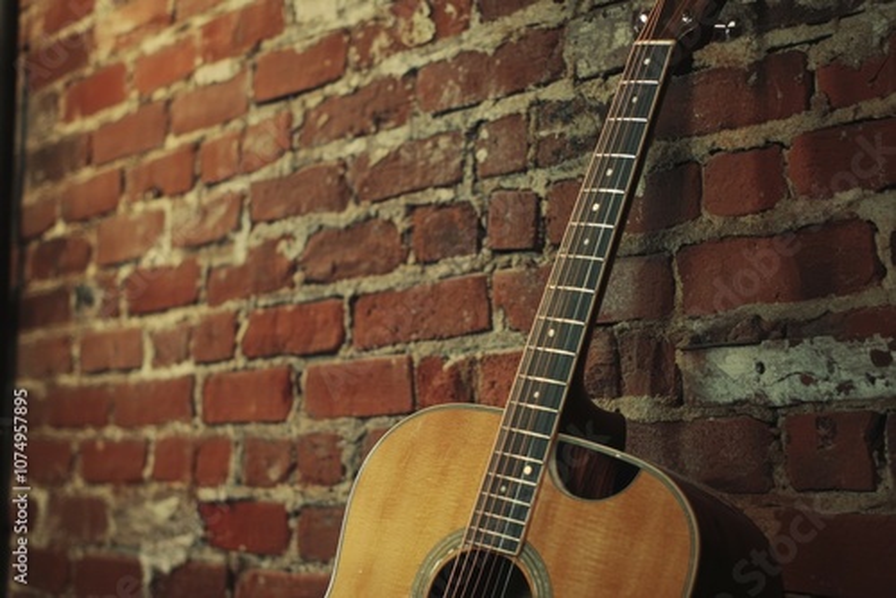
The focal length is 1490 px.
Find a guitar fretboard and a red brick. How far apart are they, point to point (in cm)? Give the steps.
Guitar fretboard: pixel (568, 307), depth ≈ 130.1 cm
Red brick: pixel (778, 267), depth ≈ 137.2 cm
Difference in the image plane ≈ 20.2 cm
Depth difference = 137.2 − 130.1 = 7.1 cm
Distance = √(difference in the image plane² + depth difference²) = √(20.2² + 7.1²) = 21.4 cm
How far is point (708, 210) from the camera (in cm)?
142.2
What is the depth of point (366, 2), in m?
1.713
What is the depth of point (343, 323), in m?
1.679
